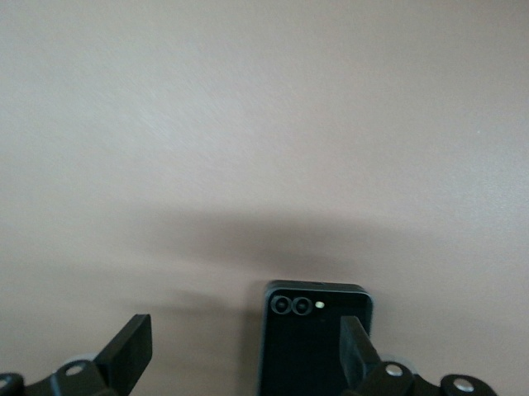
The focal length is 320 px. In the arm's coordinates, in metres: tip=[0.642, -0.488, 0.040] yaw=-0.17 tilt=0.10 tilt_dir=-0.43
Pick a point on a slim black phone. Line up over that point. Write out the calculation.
Slim black phone: pixel (300, 365)
Spot straight below the gripper: (244, 288)
Error right in the picture ~ 0.031 m
Error up in the picture ~ -0.041 m
Picture right, in the arm's axes = (cos(yaw), sin(yaw)) = (cos(-0.17), sin(-0.17)) = (0.986, -0.169)
Picture up, in the arm's axes = (-sin(yaw), cos(yaw)) = (0.169, 0.986)
Move = error right * picture right + error up * picture up = 0.031 * (0.986, -0.169) + (-0.041) * (0.169, 0.986) = (0.024, -0.046) m
New position = tip + move = (0.642, -0.488) + (0.024, -0.046) = (0.666, -0.534) m
Length of the move = sqrt(0.024**2 + (-0.046)**2) = 0.052 m
Lined up to begin with (within 0.02 m)? 0.052 >= 0.02, so no
